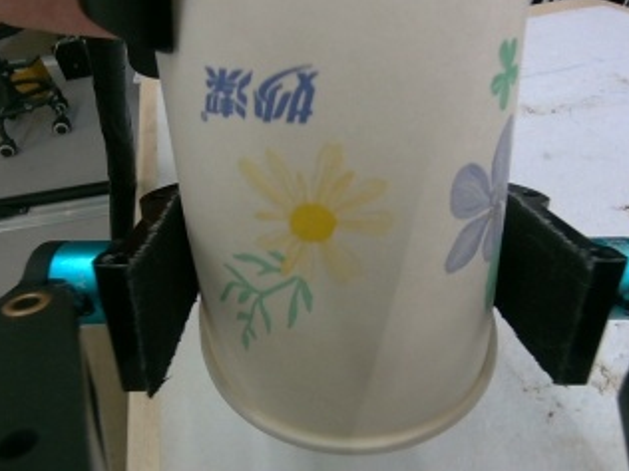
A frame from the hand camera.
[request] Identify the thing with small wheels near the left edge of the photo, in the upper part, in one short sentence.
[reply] It looks like the wheeled base of an office chair.
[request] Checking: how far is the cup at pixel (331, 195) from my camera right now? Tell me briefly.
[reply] Roughly 6.9 centimeters from the viewpoint.
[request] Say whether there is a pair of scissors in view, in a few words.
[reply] No, no scissors are visible.
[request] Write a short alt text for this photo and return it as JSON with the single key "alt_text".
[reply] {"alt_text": "An upside-down white paper cup with a floral print held between two black gripper pads above a white surface."}
